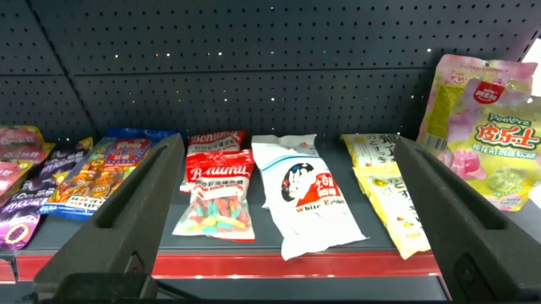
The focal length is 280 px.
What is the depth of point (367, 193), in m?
0.517
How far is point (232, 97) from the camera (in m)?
0.592
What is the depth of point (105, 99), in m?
0.590
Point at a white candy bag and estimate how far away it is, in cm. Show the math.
Location: (307, 205)
Endpoints: (264, 204), (332, 178)
Apparent size = √((332 − 264)² + (204 − 178)²) = 73 px
Actual size ≈ 12.3 cm
Distance = focal length × actual size ÷ apparent size = 280 × 12.3 ÷ 73 = 47.2 cm
